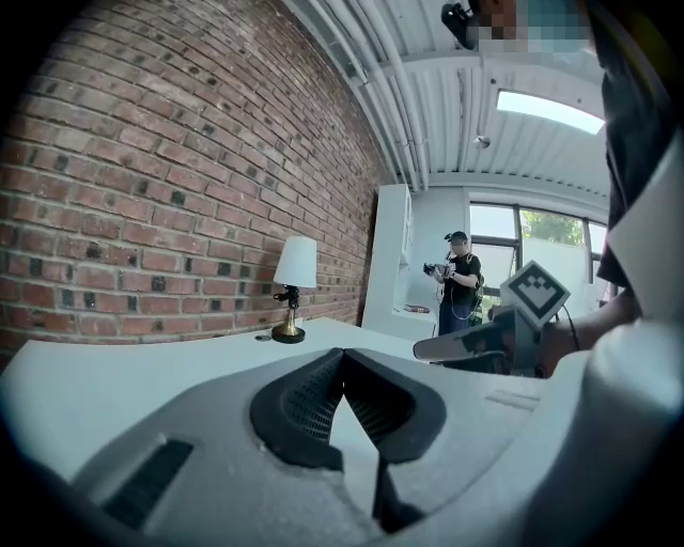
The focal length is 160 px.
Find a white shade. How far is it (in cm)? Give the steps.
Pixel: (295, 270)
Opposite edges: (294, 285), (298, 236)
Apparent size = sqrt((298 - 294)**2 + (285 - 236)**2) = 49 px
Real size ~ 17.3 cm
Depth = focal length * real size / apparent size = 160 * 17.3 / 49 = 56.5 cm
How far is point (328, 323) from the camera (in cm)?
87.8
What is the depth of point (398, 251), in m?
1.312
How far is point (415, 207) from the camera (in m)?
2.543
